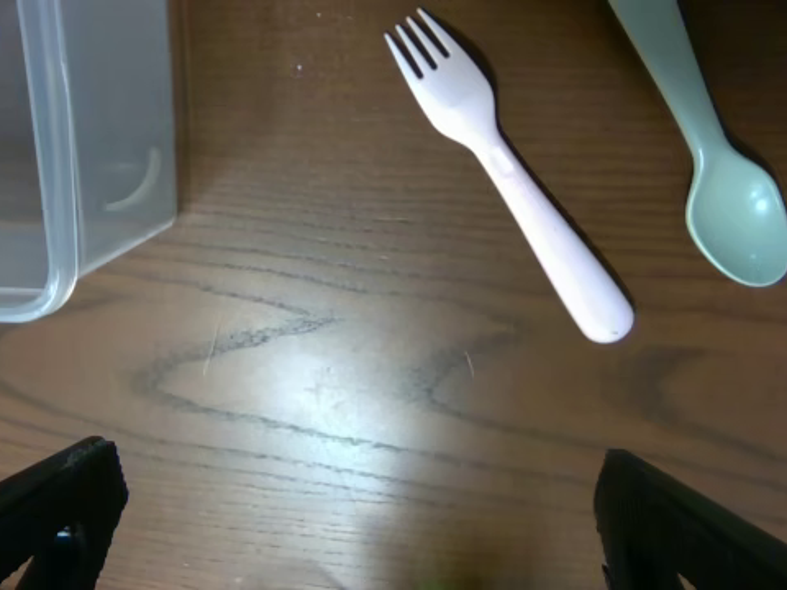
L/R offset from the gripper to the spoon	right by 15 cm
gripper aim correction toward the fork	right by 4 cm and up by 6 cm
the fork axial distance ahead of gripper	15 cm
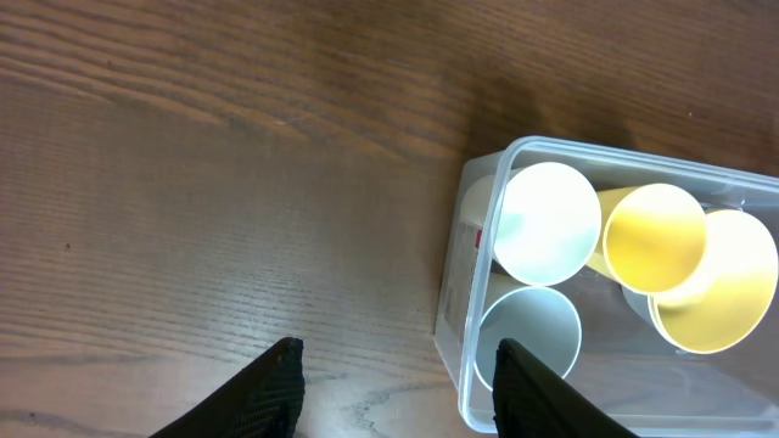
L/R offset from the gripper to the white cup located at (531, 315)	right by 10 cm
the yellow cup located at (650, 250) axial distance ahead of gripper	18 cm
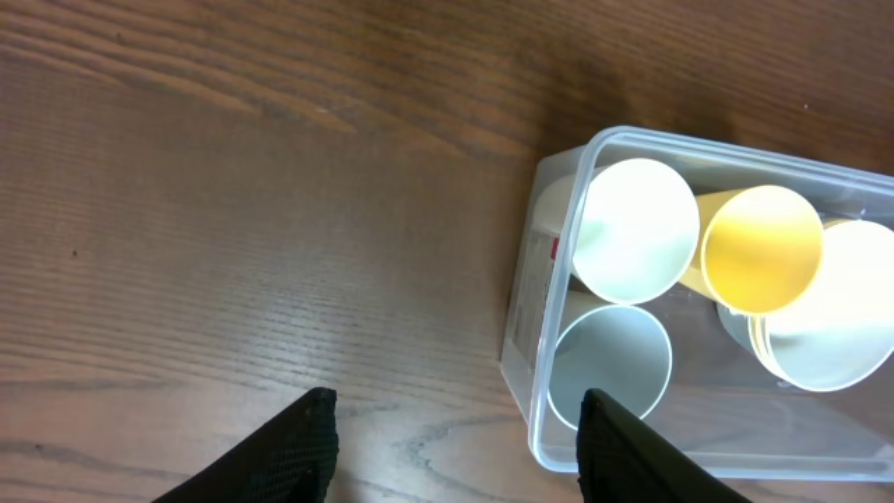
L/R offset from the gripper to the white cup located at (612, 348)	right by 11 cm
the yellow cup located at (752, 270) axial distance ahead of gripper	18 cm
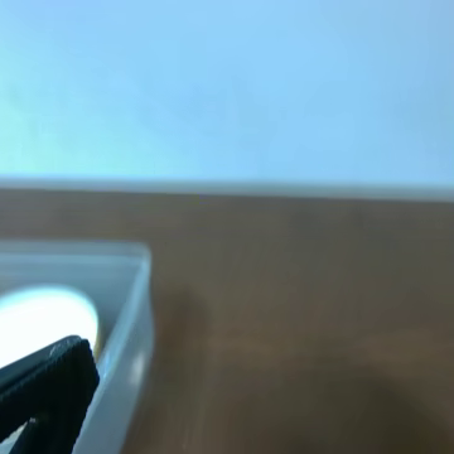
L/R offset from the gripper to the white bowl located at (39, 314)	left by 20 cm
the white bowl axial distance ahead of gripper	20 cm
